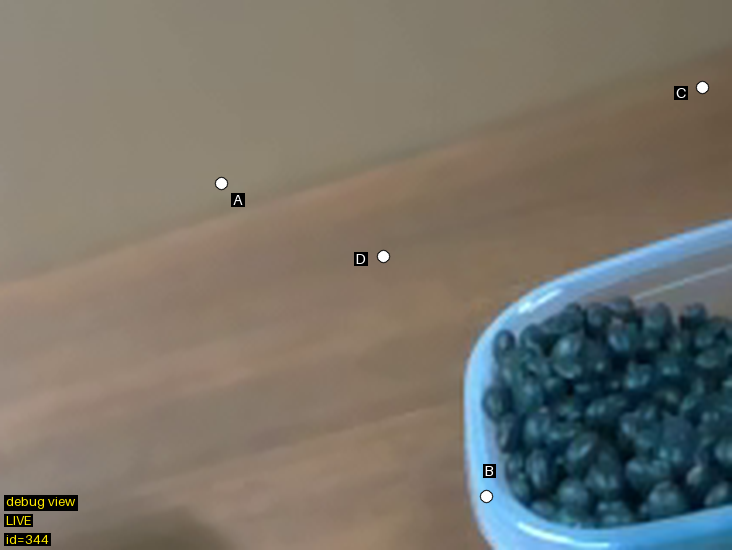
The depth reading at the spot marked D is 21.9 in.
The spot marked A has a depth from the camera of 26.1 in.
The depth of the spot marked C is 23.0 in.
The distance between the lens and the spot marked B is 11.0 in.
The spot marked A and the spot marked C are 11.1 in apart.
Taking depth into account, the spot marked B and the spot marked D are 11.3 in apart.
